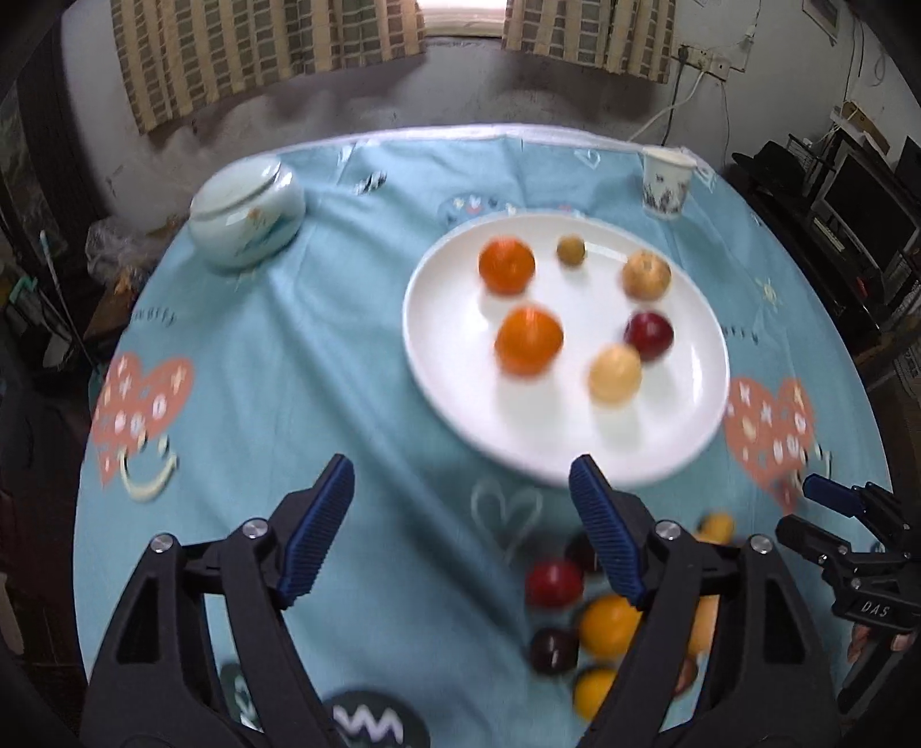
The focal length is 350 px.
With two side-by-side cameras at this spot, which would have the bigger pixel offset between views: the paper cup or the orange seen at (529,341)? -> the orange
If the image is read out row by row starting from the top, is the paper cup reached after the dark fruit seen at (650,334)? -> no
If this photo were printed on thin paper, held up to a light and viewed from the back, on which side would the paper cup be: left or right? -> left
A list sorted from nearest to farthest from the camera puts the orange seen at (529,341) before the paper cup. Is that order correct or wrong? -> correct
